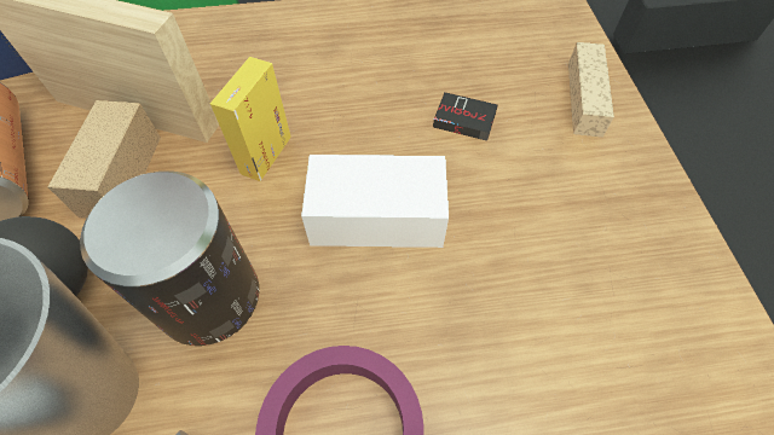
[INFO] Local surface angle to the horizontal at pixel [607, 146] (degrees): 0 degrees
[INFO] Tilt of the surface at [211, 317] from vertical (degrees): 0 degrees
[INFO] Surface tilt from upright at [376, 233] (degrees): 0 degrees
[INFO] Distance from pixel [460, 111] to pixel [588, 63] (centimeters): 13.0 cm
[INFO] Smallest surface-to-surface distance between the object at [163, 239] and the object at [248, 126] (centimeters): 7.1 cm
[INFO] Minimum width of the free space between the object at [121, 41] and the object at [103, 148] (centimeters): 0.8 cm
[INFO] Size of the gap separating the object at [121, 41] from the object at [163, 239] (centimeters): 11.5 cm
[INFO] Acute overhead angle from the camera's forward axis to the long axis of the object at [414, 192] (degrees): 89 degrees
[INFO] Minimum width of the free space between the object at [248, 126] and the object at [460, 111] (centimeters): 12.9 cm
